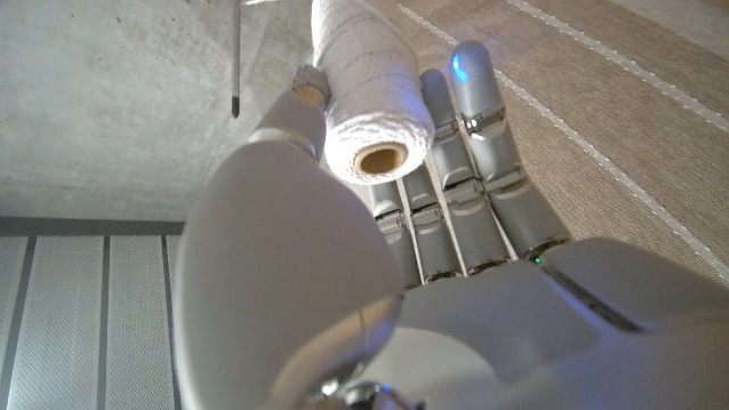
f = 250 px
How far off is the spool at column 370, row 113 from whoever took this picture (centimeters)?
10.2 centimeters.
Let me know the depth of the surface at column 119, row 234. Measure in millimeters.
1047 millimeters.
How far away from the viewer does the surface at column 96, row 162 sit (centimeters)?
91.0 centimeters.
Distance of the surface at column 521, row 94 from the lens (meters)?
0.479 meters.
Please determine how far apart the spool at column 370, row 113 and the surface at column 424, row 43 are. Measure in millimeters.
645 millimeters.
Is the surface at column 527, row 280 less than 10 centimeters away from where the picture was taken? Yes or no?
Yes.
